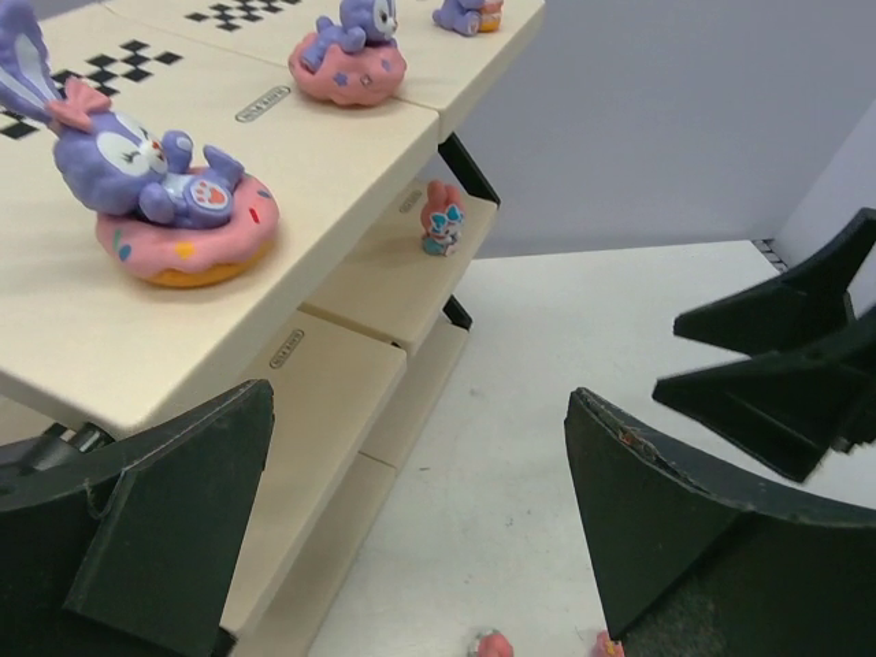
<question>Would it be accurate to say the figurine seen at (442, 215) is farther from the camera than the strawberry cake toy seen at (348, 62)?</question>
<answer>yes</answer>
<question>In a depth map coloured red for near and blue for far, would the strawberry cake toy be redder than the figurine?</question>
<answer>yes</answer>
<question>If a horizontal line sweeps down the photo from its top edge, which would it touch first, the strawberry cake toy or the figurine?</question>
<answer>the strawberry cake toy</answer>
